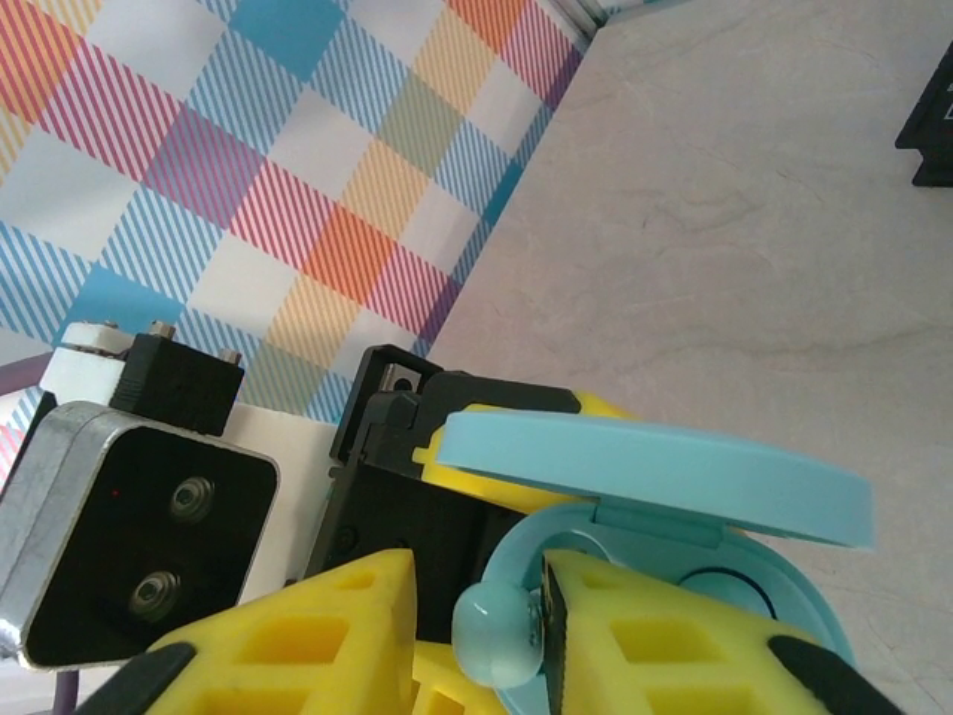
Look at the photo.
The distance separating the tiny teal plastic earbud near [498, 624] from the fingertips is 0.007m.
